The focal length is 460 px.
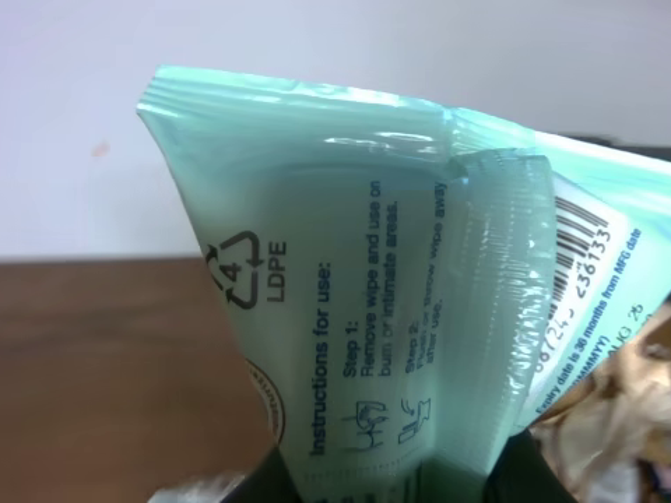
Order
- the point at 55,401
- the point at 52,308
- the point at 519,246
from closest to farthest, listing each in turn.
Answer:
the point at 519,246 → the point at 55,401 → the point at 52,308

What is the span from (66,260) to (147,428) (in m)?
0.262

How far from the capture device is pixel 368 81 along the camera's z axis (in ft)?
1.465

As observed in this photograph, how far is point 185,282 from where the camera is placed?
23.58 inches

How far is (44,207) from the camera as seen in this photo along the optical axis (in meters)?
0.540

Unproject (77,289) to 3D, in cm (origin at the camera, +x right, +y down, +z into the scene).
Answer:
(-31.2, 4.7, 58.4)

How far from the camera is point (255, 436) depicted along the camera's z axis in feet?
0.254

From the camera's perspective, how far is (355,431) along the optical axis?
6.2cm

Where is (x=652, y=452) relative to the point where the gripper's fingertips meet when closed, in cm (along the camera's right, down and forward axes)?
(24.4, 12.7, 24.1)

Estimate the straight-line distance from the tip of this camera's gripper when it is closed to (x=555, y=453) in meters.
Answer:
0.334

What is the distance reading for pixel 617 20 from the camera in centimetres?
41.8

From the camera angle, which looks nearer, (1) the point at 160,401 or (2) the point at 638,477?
(2) the point at 638,477

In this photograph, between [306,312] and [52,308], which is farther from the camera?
[52,308]

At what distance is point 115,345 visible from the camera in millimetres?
535

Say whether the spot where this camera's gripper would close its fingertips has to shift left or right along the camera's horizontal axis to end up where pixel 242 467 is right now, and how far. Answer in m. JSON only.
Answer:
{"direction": "left", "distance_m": 0.023}

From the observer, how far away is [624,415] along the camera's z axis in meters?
0.344

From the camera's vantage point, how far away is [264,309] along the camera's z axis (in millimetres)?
62

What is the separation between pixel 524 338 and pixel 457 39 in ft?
1.403

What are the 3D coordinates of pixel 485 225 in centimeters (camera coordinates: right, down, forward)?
(2.1, -0.4, 6.1)

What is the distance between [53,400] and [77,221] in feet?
0.653

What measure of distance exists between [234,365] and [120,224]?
0.714ft

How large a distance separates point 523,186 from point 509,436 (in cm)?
3.9

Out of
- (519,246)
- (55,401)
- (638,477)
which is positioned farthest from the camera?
(55,401)

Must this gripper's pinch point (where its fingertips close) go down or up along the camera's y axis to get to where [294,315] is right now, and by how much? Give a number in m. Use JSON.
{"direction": "up", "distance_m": 0.025}

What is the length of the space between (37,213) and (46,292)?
3.92 inches

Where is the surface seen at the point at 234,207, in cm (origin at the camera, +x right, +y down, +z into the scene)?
(-1.3, -0.6, 6.2)
